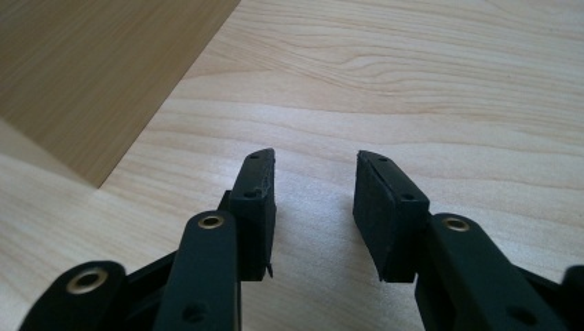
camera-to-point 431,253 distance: 6 centimetres
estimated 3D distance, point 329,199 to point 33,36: 10 centimetres
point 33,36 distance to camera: 8 centimetres
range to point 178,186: 12 centimetres
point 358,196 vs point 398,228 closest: point 398,228
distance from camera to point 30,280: 10 centimetres
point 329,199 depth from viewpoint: 11 centimetres
